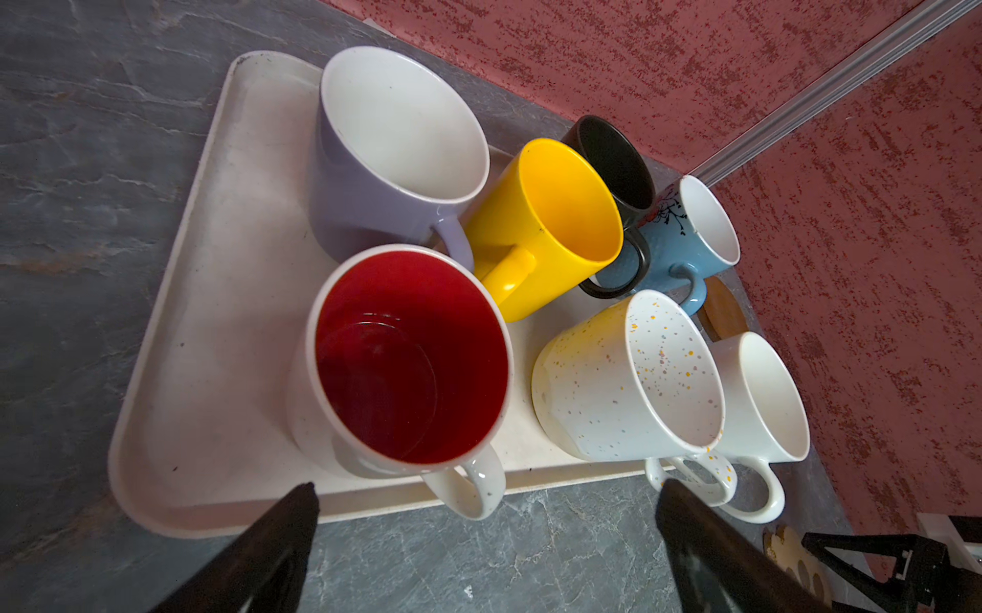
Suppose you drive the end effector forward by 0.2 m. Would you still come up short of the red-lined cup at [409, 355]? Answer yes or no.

No.

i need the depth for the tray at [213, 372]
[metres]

0.162

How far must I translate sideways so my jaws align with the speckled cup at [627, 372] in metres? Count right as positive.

0.074

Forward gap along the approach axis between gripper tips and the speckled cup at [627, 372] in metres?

0.082

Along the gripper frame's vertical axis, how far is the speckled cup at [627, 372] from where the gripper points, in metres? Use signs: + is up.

-0.021

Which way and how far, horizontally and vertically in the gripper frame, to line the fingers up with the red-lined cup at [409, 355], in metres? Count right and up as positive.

[-0.044, -0.031]

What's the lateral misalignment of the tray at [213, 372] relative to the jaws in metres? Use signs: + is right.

-0.127

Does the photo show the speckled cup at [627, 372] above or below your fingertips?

Above.

